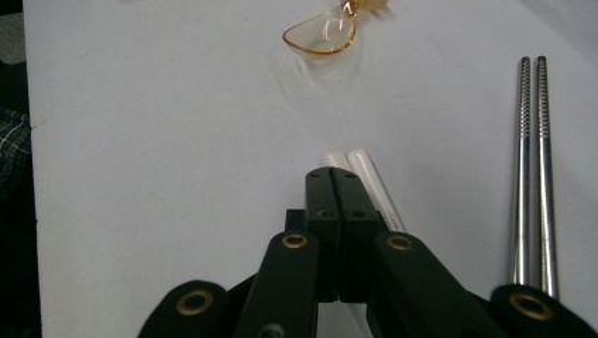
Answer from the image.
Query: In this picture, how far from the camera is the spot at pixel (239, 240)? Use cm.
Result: About 10.8cm
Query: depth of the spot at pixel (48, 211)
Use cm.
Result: About 12.4cm
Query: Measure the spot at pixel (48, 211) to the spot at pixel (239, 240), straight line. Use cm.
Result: About 8.3cm
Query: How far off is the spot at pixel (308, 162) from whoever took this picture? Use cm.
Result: About 11.8cm
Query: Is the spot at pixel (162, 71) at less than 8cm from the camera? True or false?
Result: False
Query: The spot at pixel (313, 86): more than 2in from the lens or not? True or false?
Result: True
